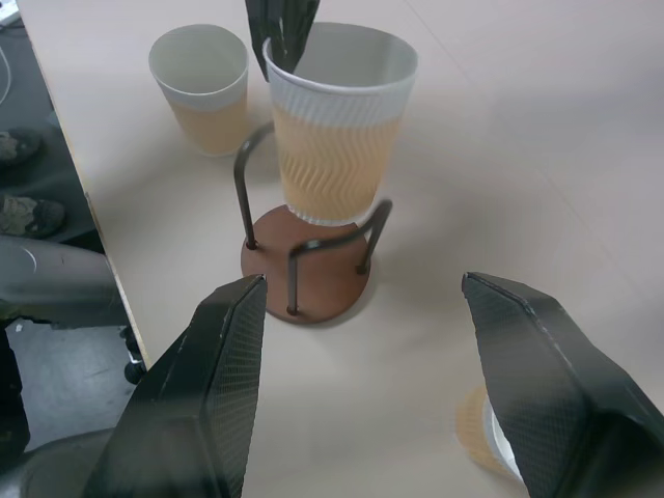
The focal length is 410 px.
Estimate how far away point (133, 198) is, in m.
0.349
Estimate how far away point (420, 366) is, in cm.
31.8
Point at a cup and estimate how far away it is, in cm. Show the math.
Location: (197, 61)
Endpoints: (171, 107), (247, 66)
Size in pixels = √((247 - 171)² + (107 - 66)²) = 86 px
True size ≈ 6.9 cm
Depth = focal length × true size / size in pixels = 410 × 6.9 / 86 = 32.9 cm
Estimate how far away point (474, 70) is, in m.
0.453
